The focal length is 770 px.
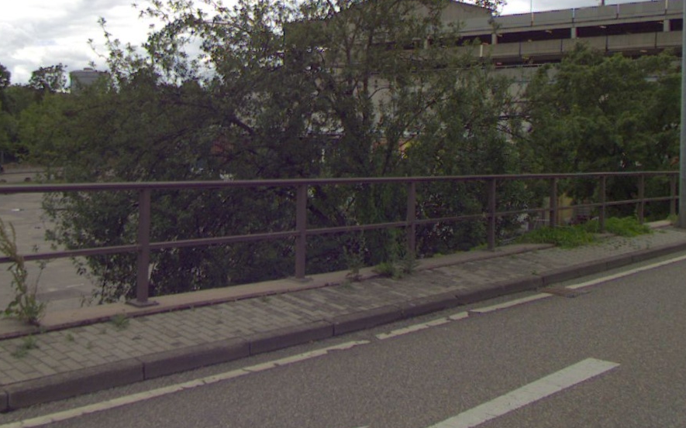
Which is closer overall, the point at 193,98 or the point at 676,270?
the point at 193,98

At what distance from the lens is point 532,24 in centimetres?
8033

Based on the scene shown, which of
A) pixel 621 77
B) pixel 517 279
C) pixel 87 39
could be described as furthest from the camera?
pixel 621 77

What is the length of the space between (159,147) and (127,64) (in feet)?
4.00

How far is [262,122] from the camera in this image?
30.9ft

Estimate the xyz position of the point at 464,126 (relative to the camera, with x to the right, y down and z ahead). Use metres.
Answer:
(2.02, -1.46, 13.70)

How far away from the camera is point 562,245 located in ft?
39.0

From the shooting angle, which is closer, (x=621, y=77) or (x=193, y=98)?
(x=193, y=98)

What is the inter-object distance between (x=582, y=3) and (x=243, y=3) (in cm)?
7154

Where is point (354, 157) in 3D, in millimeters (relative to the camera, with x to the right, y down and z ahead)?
(133, -796, 11400)

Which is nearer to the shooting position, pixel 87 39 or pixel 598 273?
pixel 87 39

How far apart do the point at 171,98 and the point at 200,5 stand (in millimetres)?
2391

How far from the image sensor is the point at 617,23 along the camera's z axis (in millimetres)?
83031

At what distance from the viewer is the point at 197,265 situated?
12.6m

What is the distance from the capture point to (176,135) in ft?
37.8

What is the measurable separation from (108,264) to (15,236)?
5.85 metres

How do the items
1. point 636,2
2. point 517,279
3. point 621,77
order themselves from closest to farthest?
point 517,279 < point 621,77 < point 636,2

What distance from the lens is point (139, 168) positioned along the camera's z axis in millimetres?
10580

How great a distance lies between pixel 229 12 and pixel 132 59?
204 cm

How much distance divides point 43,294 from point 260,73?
68.3ft

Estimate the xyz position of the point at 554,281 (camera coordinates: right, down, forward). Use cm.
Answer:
(245, 75, 993)

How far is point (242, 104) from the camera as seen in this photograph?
1116cm

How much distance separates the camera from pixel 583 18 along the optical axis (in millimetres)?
77506
